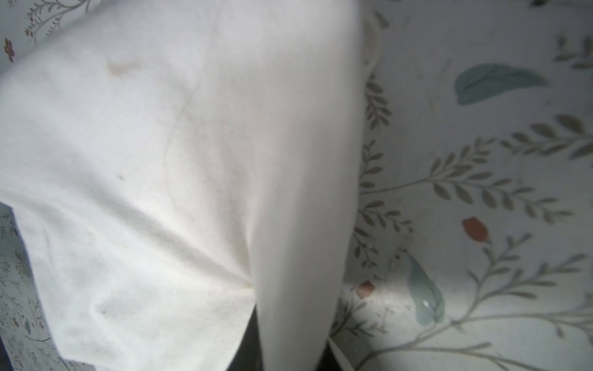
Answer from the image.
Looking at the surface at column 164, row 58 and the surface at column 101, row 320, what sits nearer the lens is the surface at column 164, row 58.
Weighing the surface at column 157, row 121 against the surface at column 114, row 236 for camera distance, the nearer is the surface at column 157, row 121.
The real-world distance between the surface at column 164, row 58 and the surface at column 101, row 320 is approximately 12.9 cm.
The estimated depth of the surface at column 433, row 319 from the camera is 8.9 cm.
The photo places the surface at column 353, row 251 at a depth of 9.7 cm.
